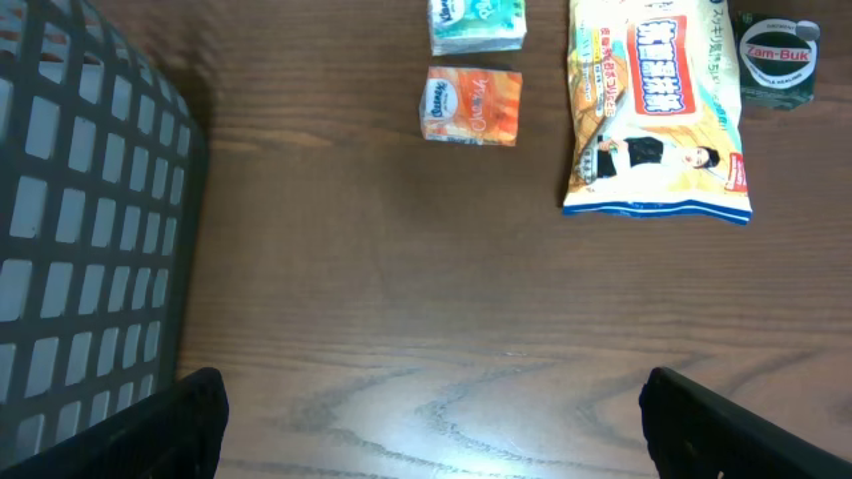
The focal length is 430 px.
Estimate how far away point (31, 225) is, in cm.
18.5
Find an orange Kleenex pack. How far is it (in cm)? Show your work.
Pixel: (471, 95)
Endpoints: (421, 102), (518, 110)
Size in the image = √((518 − 421)² + (110 − 102)²) = 97 px
Actual size ≈ 7.3 cm
Depth = focal length × actual size ÷ size in the image = 430 × 7.3 ÷ 97 = 32.4 cm
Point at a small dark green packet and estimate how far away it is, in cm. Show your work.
Pixel: (776, 40)
Endpoints: (739, 59), (815, 65)
Size in the image = √((815 − 739)² + (65 − 59)²) = 76 px
Actual size ≈ 5.4 cm
Depth = focal length × actual size ÷ size in the image = 430 × 5.4 ÷ 76 = 30.6 cm
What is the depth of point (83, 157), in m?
0.21
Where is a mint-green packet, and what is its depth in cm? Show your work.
Pixel: (474, 25)
Endpoints: (430, 27), (526, 27)
Size in the image = 526 − 430 = 96 px
Actual size ≈ 7.3 cm
Depth = focal length × actual size ÷ size in the image = 430 × 7.3 ÷ 96 = 32.7 cm
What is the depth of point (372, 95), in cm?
35.7
